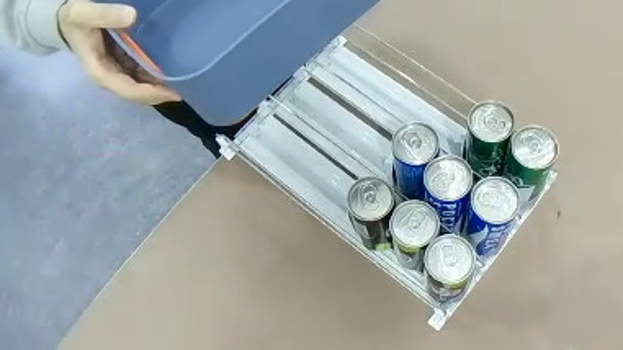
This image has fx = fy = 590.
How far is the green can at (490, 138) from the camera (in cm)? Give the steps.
Physical size ≈ 4.4 cm
Edges: (468, 137), (508, 140)
Size in pixels = sqrt((508 - 468)^2 + (140 - 137)^2) = 40 px
Depth = focal length * physical size / size in pixels = 590 * 4.4 / 40 = 64.9 cm
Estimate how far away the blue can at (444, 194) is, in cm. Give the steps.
Physical size ≈ 4.5 cm
Edges: (425, 194), (470, 194)
Size in pixels = 470 - 425 = 45 px
Depth = focal length * physical size / size in pixels = 590 * 4.5 / 45 = 59.0 cm
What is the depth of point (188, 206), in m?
0.758
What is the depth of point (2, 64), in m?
1.968
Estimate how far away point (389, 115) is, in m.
0.791
